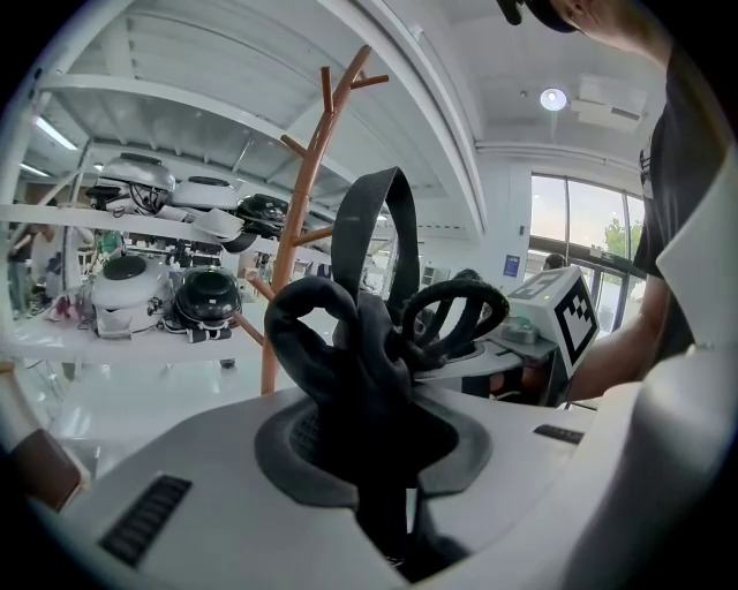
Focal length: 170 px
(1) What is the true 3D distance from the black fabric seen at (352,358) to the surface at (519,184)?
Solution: 220.7 inches
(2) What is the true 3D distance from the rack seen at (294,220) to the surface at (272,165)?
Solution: 32.9 inches
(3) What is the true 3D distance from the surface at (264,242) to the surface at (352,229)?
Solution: 25.0 inches
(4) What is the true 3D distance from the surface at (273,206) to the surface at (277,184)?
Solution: 23.2 inches
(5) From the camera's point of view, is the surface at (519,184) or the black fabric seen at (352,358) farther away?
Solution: The surface at (519,184)
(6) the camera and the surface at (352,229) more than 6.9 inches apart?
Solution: No
